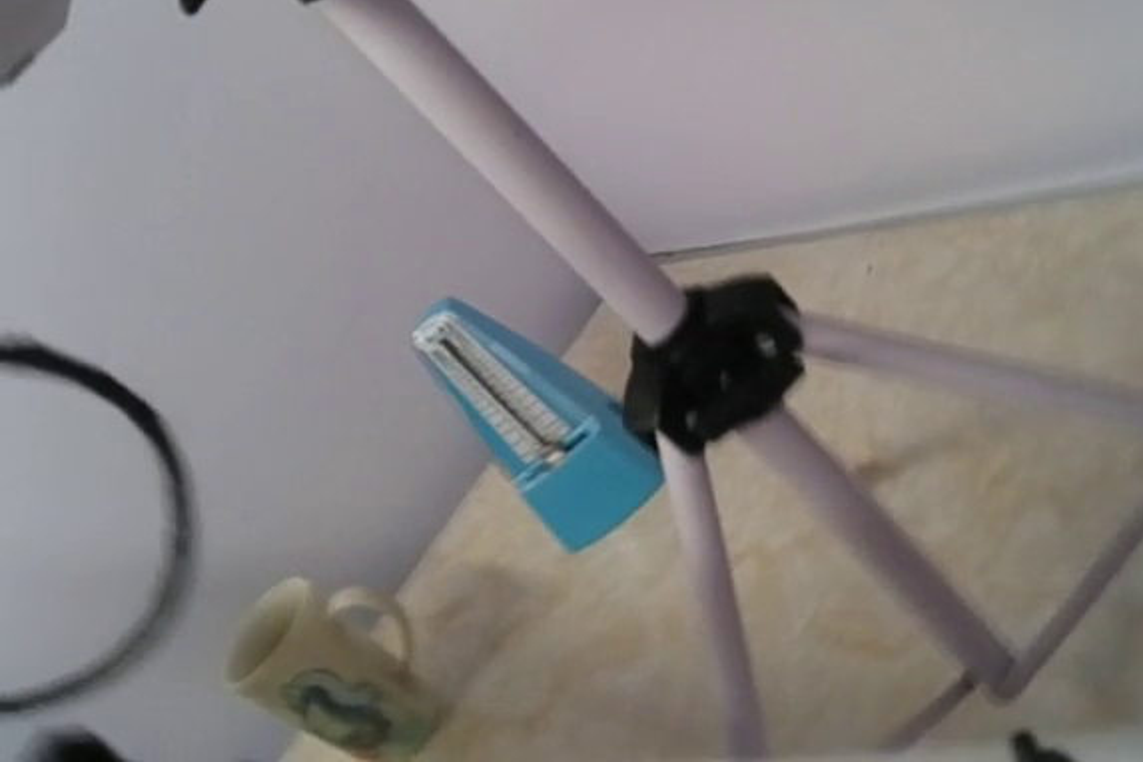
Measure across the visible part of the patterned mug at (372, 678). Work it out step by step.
Real span ≈ 16.4 cm
Opposite edges: (249, 611), (444, 718)
Span in the image = sqrt((444 - 249)^2 + (718 - 611)^2) = 222 px
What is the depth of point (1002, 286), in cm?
63.9
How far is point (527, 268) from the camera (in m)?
1.06
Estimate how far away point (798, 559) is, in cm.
59.1
